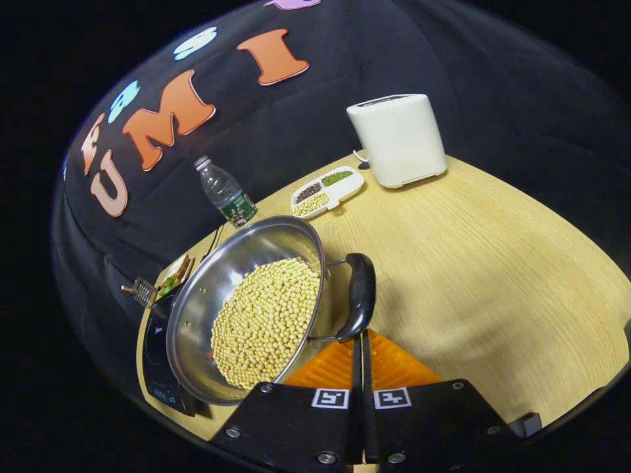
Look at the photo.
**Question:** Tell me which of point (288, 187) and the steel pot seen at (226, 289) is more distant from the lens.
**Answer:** Point (288, 187)

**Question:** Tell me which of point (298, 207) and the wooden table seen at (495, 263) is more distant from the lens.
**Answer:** Point (298, 207)

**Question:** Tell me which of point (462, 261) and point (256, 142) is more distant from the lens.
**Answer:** Point (256, 142)

